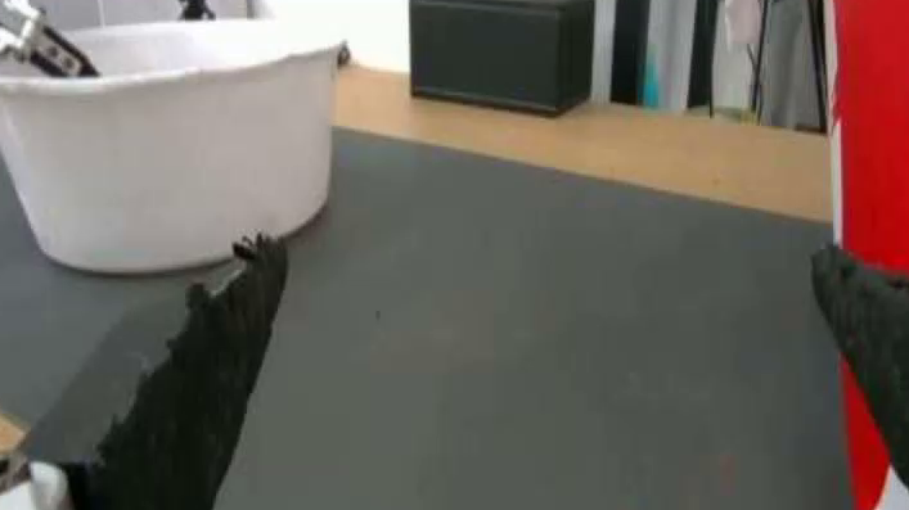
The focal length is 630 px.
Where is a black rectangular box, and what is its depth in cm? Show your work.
Location: (487, 49)
Endpoints: (410, 46), (591, 56)
Size in pixels = √((591 − 410)² + (56 − 46)²) = 181 px
Physical size ≈ 22.6 cm
Distance = focal length × physical size / size in pixels = 630 × 22.6 / 181 = 78.7 cm
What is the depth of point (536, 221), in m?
0.473
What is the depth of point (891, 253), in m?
0.171
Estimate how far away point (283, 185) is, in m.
0.404
